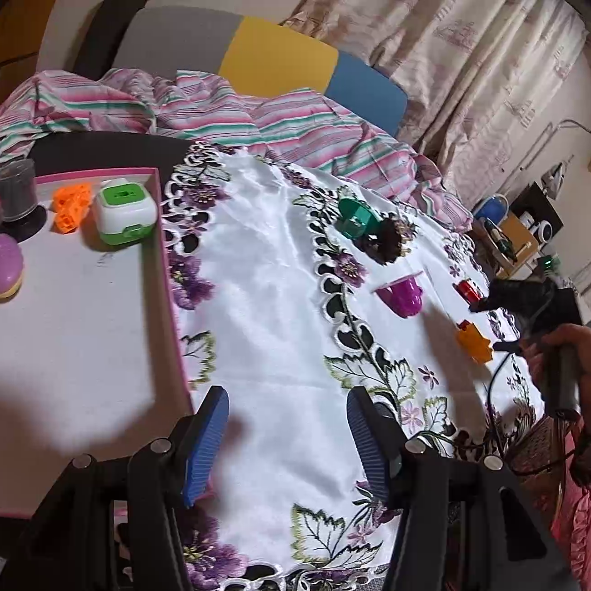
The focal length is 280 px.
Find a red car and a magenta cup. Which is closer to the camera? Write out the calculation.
Red car: pixel (468, 291), depth ≈ 45.5 cm
Magenta cup: pixel (405, 294), depth ≈ 29.8 cm
Comparison: 29.8 < 45.5
Closer: magenta cup
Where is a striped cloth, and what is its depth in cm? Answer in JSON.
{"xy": [211, 113], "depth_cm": 49.8}
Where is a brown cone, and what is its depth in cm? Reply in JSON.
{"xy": [388, 238], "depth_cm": 34.7}
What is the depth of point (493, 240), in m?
1.485
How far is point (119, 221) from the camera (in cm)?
17.1
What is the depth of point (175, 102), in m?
0.472
